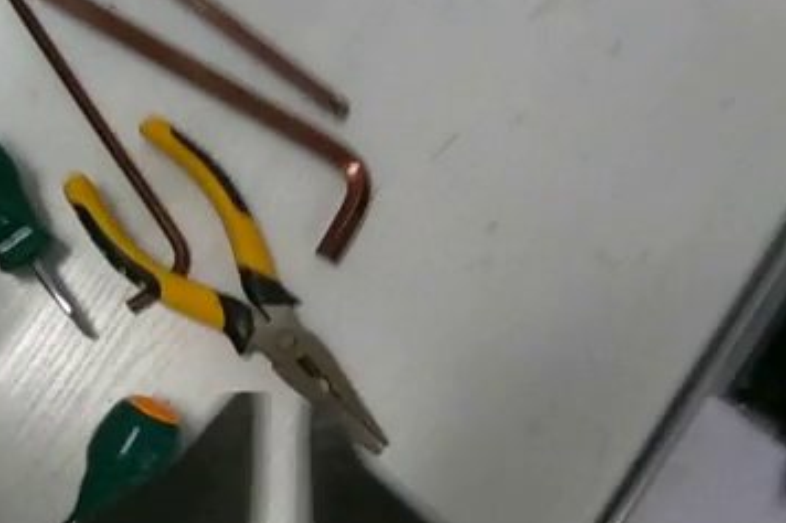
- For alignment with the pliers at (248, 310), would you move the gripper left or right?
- Left.
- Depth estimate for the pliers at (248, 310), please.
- Roughly 35.0 centimeters.
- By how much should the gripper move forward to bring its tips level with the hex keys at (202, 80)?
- Roughly 22.6 centimeters.
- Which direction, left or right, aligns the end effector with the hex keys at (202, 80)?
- Left.
